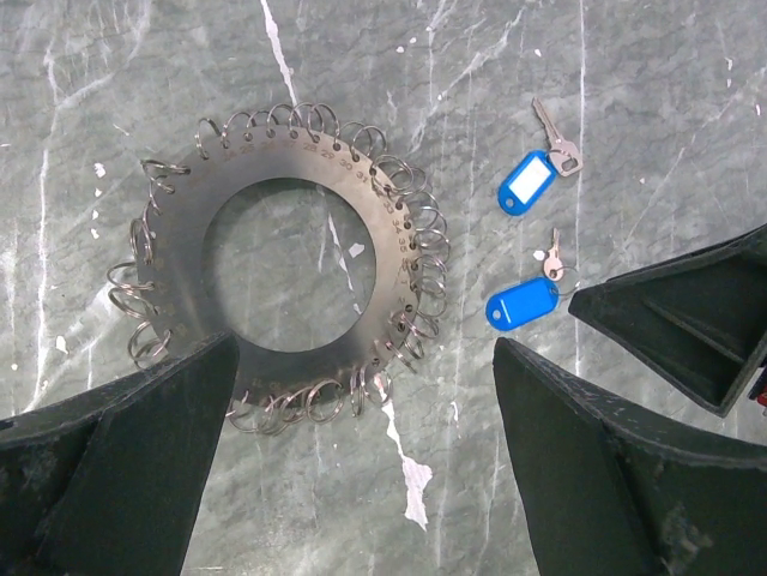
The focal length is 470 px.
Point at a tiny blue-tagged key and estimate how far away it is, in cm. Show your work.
Pixel: (515, 306)
Opposite edges: (515, 287), (530, 321)
Apparent size = √((530 - 515)² + (321 - 287)²) = 37 px
Real size ≈ 2.1 cm
Distance = focal length · real size / apparent size = 470 · 2.1 / 37 = 26.7 cm
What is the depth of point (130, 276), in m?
0.221
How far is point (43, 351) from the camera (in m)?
0.208
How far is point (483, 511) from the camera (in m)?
0.256
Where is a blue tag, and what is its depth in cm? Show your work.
Pixel: (533, 174)
Opposite edges: (513, 170), (540, 195)
Apparent size = √((540 - 513)² + (195 - 170)²) = 37 px
Real size ≈ 2.2 cm
Distance = focal length · real size / apparent size = 470 · 2.2 / 37 = 27.9 cm
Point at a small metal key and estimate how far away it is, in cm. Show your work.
Pixel: (566, 156)
Opposite edges: (532, 102), (575, 173)
Apparent size = √((575 - 532)² + (173 - 102)²) = 83 px
Real size ≈ 5.2 cm
Distance = focal length · real size / apparent size = 470 · 5.2 / 83 = 29.4 cm
